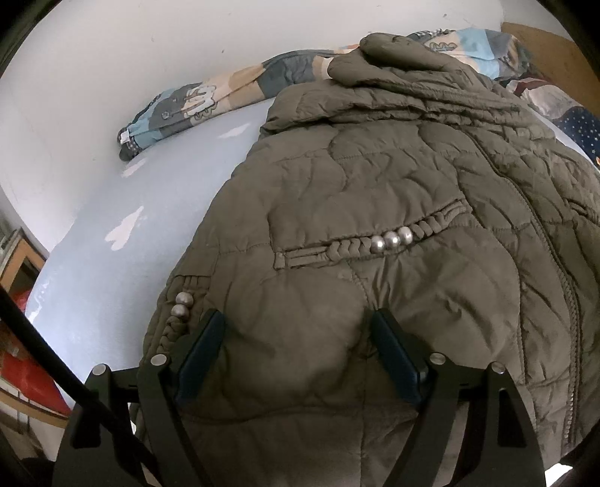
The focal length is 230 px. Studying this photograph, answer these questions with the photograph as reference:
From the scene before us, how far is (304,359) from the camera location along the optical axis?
0.296 ft

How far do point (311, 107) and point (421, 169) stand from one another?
160 millimetres

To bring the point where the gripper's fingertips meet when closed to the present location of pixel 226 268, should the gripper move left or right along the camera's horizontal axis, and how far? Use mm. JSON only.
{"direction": "left", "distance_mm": 40}

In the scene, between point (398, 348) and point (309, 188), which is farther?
point (309, 188)

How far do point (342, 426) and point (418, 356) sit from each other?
42mm

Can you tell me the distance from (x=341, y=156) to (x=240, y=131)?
336 millimetres

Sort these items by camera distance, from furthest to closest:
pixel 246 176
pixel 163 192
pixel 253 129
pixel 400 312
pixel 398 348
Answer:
pixel 253 129, pixel 163 192, pixel 246 176, pixel 400 312, pixel 398 348

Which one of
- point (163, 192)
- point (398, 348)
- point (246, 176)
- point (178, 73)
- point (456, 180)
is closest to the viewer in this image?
point (398, 348)

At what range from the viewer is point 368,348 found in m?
0.095

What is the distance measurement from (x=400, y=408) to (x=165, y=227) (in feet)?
0.937

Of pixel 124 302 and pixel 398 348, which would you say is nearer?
pixel 398 348

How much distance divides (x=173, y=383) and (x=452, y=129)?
0.299m

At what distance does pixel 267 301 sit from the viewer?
0.109 m

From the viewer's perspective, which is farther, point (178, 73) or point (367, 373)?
point (178, 73)

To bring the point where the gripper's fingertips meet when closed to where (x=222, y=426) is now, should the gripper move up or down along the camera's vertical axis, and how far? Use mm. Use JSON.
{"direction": "down", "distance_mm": 45}

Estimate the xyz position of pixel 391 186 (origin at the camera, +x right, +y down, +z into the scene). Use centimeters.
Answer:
(6.3, -4.3, 14.5)

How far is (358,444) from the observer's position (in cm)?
6.5

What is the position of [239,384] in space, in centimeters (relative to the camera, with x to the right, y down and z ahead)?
(-2.7, 6.0, 8.9)

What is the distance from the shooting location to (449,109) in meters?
0.198

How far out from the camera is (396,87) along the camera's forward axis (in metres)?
0.206

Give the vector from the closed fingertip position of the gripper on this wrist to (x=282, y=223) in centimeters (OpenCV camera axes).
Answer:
(-1.0, -5.1, 1.1)

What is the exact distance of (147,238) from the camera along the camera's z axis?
0.246 metres

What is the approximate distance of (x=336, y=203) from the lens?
144 mm

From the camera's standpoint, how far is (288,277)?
11.7 cm

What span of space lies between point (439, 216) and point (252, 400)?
0.459 ft

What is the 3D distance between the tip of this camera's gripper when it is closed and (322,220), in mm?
54

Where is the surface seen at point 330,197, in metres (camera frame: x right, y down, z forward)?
(0.021, -0.035, 0.149)
